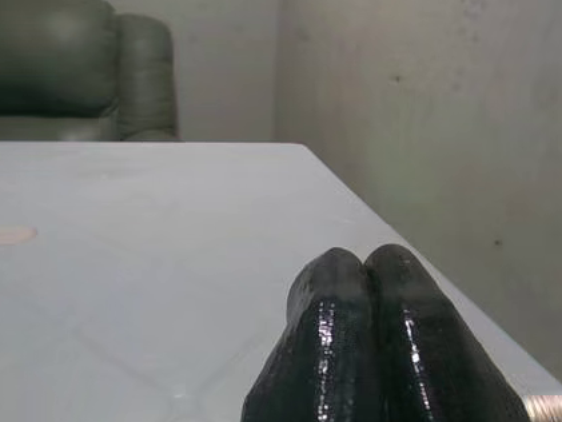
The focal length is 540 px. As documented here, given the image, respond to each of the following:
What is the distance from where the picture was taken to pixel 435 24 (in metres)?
0.905

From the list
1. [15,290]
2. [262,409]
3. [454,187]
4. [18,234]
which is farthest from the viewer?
[454,187]

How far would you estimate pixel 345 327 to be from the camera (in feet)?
0.223

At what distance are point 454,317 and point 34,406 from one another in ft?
0.965

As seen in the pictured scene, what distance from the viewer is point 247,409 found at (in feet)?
0.211

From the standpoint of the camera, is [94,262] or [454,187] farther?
[454,187]

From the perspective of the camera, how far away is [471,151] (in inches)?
32.19

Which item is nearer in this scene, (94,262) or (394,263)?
(394,263)

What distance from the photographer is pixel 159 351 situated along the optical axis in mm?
355

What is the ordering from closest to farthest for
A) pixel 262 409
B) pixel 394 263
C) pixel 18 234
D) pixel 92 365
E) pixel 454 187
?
pixel 262 409
pixel 394 263
pixel 92 365
pixel 18 234
pixel 454 187

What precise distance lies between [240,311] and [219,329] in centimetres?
3.0

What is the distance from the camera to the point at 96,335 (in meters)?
0.370

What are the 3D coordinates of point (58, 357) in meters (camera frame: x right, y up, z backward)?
(-0.139, -0.092, -0.345)

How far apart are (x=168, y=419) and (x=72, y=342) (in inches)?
4.02

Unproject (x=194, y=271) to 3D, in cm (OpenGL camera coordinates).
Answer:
(-7.4, -5.2, -47.1)

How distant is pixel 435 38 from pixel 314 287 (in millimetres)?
913

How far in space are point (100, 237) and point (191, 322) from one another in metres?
0.183

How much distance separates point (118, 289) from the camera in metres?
0.433

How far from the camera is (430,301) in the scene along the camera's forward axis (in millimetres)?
75

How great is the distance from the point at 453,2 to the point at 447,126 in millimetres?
194

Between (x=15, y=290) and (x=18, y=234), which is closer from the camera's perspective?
(x=15, y=290)

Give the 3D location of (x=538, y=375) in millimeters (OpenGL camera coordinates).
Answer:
(168, -107, -339)

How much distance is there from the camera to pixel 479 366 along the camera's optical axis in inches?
2.57
